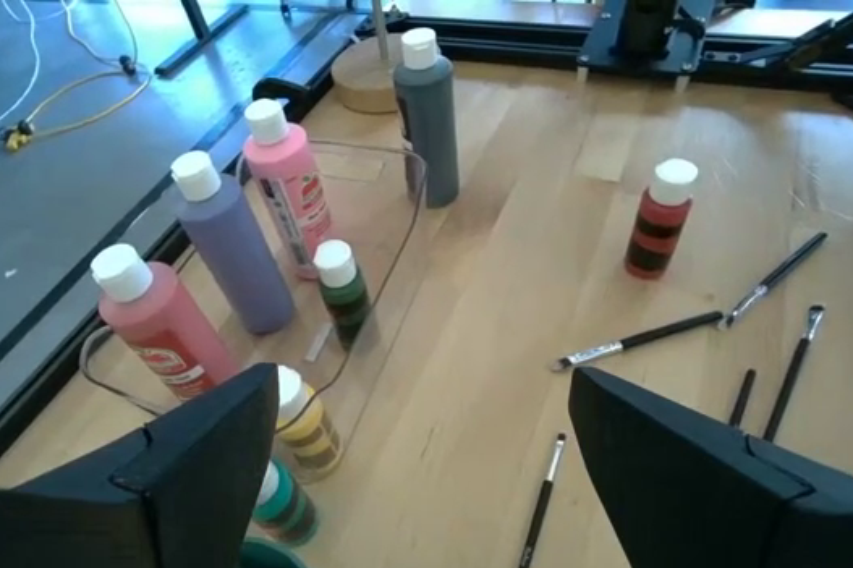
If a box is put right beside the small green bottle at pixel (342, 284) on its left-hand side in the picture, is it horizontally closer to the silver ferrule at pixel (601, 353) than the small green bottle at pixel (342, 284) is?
No
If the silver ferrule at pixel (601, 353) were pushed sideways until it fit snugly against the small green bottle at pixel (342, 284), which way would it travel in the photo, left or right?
Left
